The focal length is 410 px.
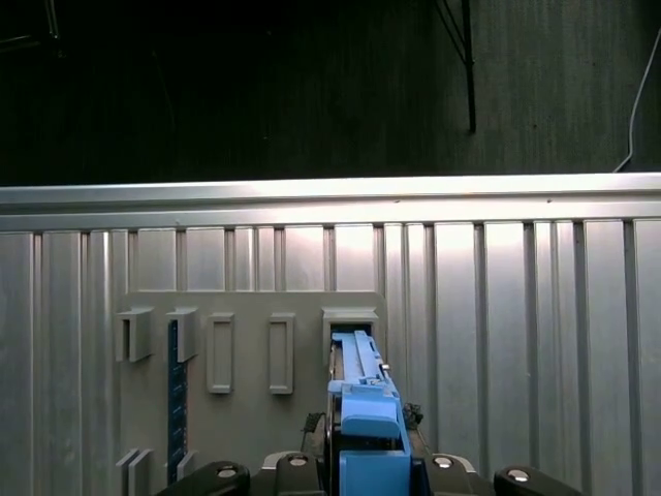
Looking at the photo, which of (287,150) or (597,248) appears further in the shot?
(287,150)

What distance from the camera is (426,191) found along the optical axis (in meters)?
0.325

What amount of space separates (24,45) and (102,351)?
1.290m

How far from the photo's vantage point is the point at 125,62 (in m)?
1.164

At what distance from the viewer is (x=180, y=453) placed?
0.302m

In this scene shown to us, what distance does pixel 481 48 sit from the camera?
3.695 ft

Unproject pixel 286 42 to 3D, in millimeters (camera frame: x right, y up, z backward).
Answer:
(-125, 592, -1148)

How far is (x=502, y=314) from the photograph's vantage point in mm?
323

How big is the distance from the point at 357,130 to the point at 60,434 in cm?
98.6

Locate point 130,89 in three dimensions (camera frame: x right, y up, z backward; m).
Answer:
(-0.574, 0.468, -1.162)

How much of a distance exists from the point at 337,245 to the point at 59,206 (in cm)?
22.6

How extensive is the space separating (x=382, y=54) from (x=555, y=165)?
0.568 meters

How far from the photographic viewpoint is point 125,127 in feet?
3.806

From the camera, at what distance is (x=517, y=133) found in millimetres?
1119

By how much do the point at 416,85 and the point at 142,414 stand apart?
3.531ft

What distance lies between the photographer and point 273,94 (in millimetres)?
1145

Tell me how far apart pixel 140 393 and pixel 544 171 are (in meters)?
1.137

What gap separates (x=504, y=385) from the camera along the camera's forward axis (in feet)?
1.055

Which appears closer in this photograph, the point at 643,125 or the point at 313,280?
the point at 313,280

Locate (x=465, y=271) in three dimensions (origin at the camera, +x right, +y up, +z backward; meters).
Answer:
(0.107, -0.015, -0.324)

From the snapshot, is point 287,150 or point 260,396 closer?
point 260,396
